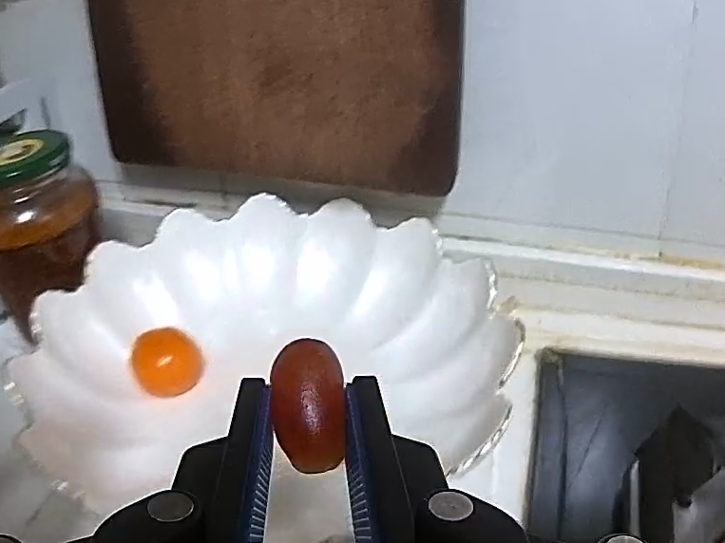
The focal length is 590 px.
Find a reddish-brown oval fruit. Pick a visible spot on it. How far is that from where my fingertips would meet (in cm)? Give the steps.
Where the fingertips would meet: at (312, 395), depth ~ 12.9 cm
Reddish-brown oval fruit: at (306, 378), depth ~ 11.8 cm
Forward = object depth - fingertip depth = 11.8 - 12.9 = -1.1 cm
Right of the fingertips ~ -0.1 cm
Down from the fingertips ~ -0.7 cm
Total distance = sqrt(forward**2 + right**2 + down**2) = sqrt((-1.1)**2 + (-0.1)**2 + (-0.7)**2) = 1.3 cm
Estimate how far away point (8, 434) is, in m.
0.336
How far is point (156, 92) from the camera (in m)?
0.407
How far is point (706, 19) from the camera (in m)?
0.280
